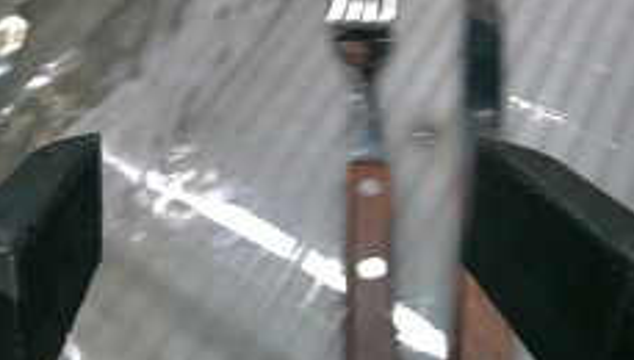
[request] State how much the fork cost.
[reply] The photo can't tell what the fork cost.
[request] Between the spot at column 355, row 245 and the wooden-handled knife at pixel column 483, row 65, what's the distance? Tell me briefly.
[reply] It comes to 90 mm.
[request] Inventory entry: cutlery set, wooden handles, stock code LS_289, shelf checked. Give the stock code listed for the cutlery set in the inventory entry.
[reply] The stock code listed for the cutlery set is LS_289.
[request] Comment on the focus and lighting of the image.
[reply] Blurry, with bright glare.
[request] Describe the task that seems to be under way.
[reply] A gripper appears to be reaching toward cutlery, perhaps to pick up a piece.
